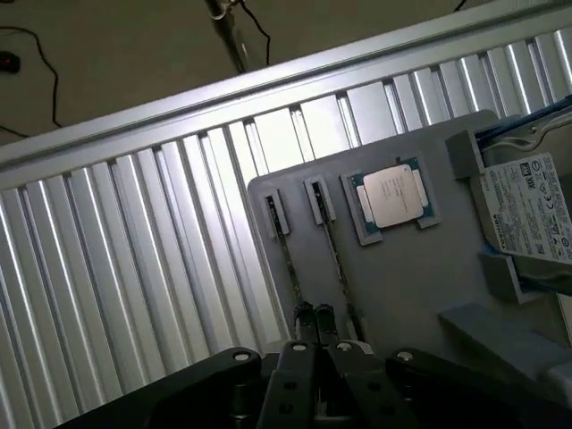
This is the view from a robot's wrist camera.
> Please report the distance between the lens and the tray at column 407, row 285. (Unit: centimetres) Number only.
28
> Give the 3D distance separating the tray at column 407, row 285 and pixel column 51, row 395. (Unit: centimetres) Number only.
31
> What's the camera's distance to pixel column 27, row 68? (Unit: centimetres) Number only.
119
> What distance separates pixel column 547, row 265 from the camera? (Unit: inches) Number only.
8
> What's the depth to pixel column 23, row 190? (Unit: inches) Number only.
12
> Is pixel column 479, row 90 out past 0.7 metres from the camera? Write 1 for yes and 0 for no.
0
